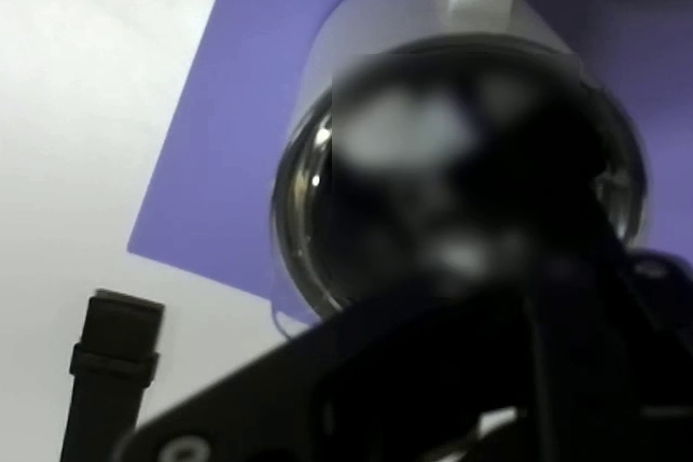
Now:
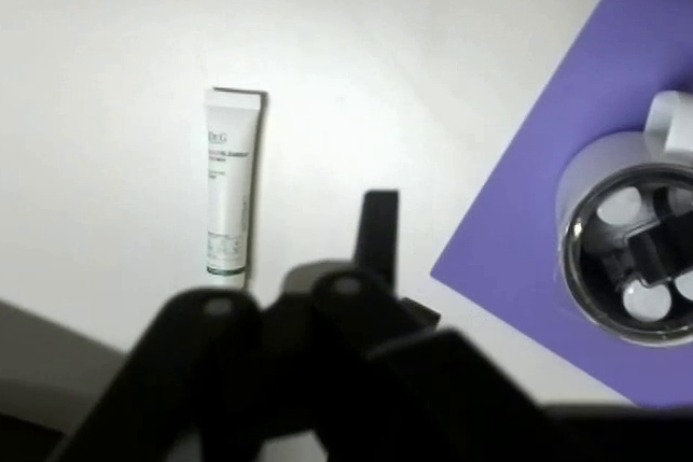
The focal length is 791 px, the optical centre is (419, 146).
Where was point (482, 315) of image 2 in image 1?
[226, 291]
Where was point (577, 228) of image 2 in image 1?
[301, 177]
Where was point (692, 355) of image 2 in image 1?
hidden
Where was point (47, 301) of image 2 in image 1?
out of view
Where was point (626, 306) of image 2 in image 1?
hidden
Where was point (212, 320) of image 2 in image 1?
on the gripper
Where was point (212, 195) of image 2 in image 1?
out of view
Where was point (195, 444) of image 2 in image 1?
on the gripper
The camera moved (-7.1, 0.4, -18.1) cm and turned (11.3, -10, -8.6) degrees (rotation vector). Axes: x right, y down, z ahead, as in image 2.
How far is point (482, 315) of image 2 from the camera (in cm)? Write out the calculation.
Same point in image 1: (226, 291)
Lens distortion: small
With the camera's turn undone = (226, 291) rotated by (-11.3, 10, 8.6) degrees = (330, 432)
Shift in x = 330 - 482 = -152 px
Pixels from centre = 330 - 419 = -89 px
Depth = (focal length * move right - pixels from centre * move ahead) / shift = (791 * (-7.1) - (-89) * (-18.1)) / (-152) = (-5616.1 - 1610.9) / (-152) = -7227 / (-152) = 47.5 cm
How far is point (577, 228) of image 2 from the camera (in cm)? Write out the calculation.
Same point in image 1: (301, 177)
Lens distortion: small
With the camera's turn undone = (301, 177) rotated by (-11.3, 10, 8.6) degrees = (423, 327)
Shift in x = 423 - 577 = -154 px
Pixels from centre = 423 - 419 = 4 px
Depth = (focal length * move right - pixels from centre * move ahead) / shift = (791 * (-7.1) - 4 * (-18.1)) / (-154) = (-5616.1 - (-72.4)) / (-154) = -5543.7 / (-154) = 36.0 cm
